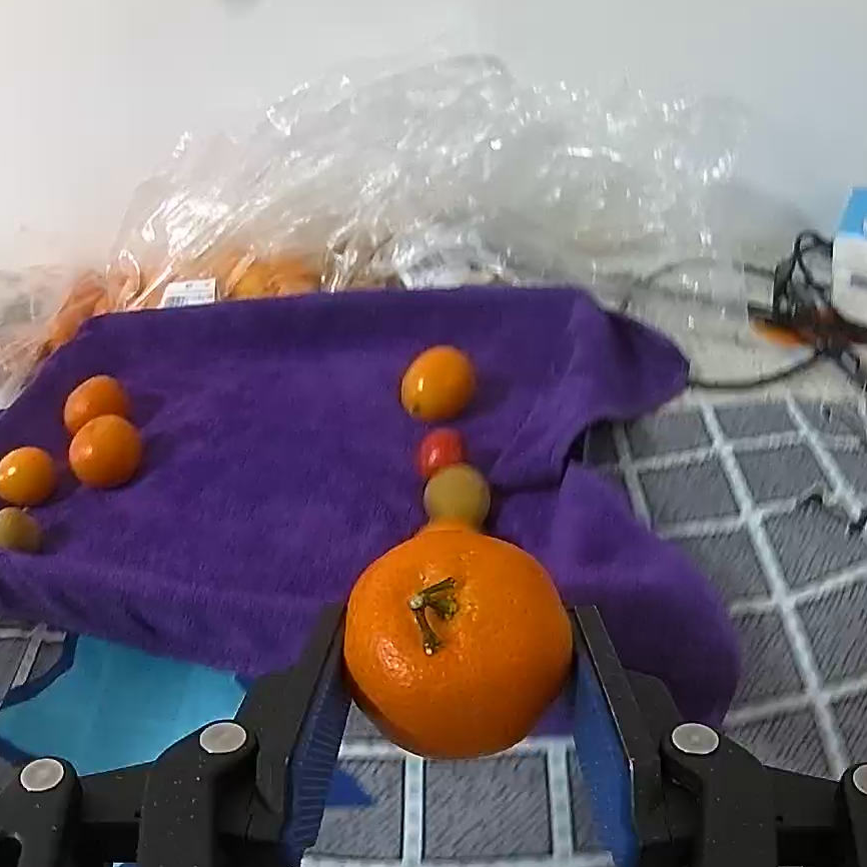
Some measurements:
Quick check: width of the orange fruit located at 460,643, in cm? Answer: 3.8 cm
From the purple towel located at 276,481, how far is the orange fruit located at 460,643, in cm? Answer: 19.5 cm
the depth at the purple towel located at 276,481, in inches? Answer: 10.6 in
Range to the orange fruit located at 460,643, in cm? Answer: 9.3 cm
